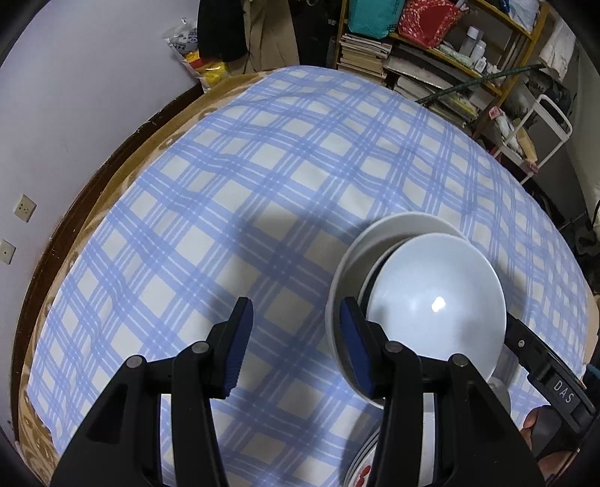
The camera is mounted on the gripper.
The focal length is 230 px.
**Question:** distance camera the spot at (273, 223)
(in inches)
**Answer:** 8 in

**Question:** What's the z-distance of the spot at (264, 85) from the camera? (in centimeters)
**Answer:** 31 cm

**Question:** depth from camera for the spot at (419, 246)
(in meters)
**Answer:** 0.13 m

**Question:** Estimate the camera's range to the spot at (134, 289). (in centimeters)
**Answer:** 18 cm

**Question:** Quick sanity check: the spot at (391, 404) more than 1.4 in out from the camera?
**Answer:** yes

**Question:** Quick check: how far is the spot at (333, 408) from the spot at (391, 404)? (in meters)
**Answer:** 0.13 m

